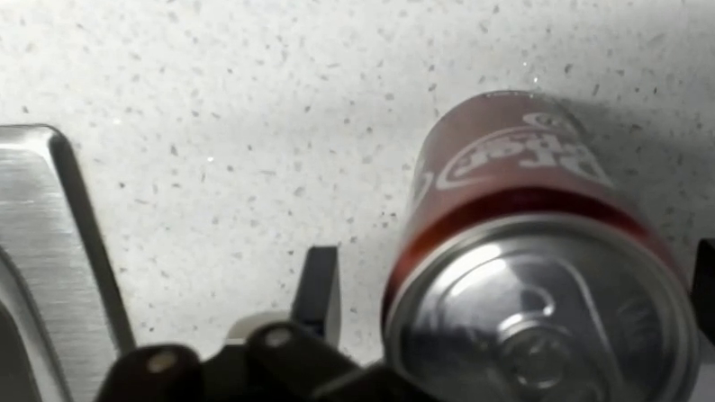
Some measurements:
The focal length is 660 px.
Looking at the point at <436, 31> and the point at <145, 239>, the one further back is the point at <145, 239>.
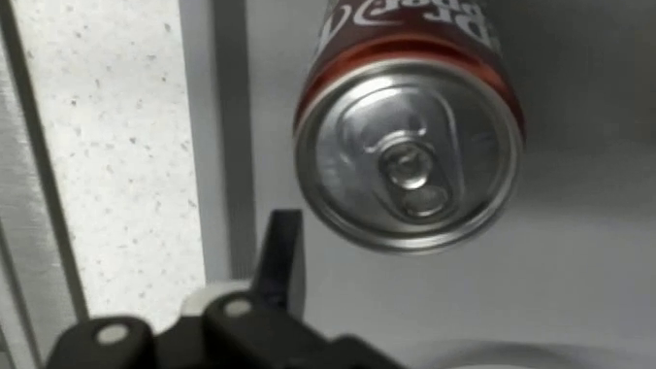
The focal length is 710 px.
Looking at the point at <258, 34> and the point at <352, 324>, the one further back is the point at <352, 324>.
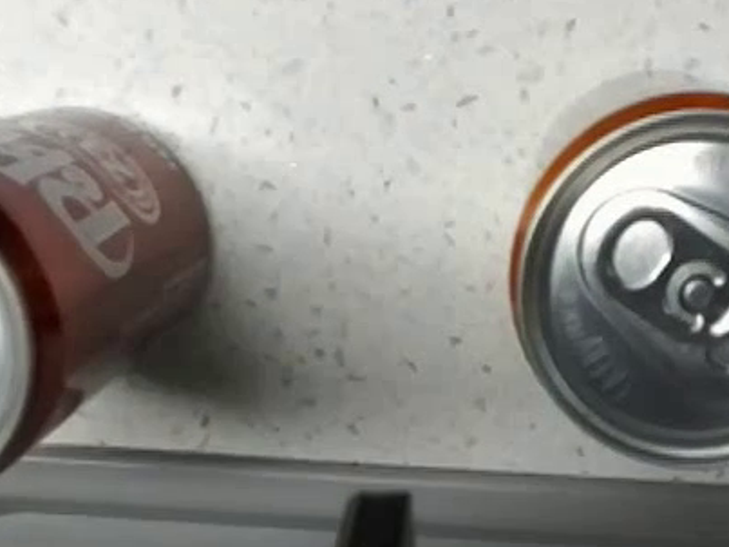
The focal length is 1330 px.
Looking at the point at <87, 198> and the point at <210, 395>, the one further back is the point at <210, 395>.
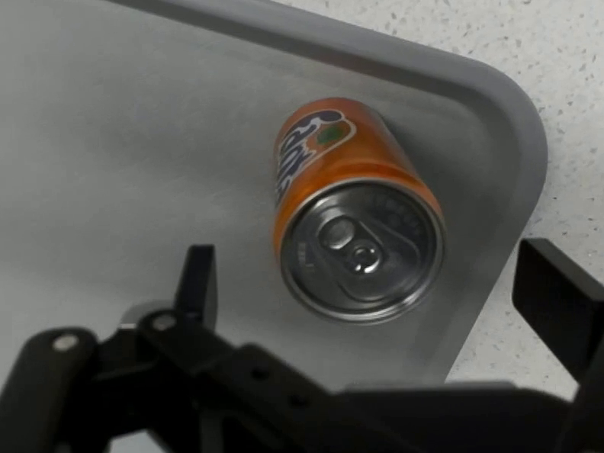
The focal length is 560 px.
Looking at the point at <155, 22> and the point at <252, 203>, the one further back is the point at <252, 203>.
